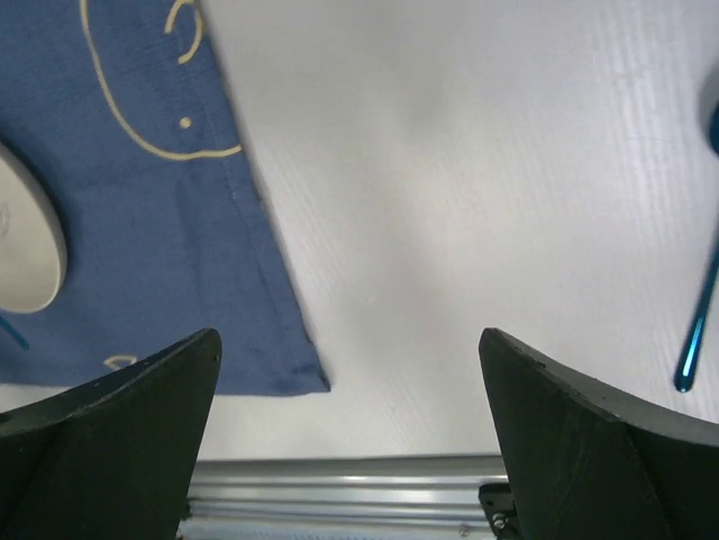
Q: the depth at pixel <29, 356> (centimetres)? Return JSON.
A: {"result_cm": 51.7}
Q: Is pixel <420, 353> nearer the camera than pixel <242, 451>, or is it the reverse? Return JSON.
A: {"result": "pixel <420, 353>"}
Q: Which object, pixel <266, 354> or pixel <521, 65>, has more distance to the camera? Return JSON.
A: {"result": "pixel <266, 354>"}
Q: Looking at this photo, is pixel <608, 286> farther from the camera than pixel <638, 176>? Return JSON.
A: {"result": true}
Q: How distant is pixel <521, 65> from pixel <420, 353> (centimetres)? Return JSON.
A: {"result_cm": 21.3}
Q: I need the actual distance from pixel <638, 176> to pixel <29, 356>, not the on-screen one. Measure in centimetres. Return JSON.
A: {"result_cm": 63.0}
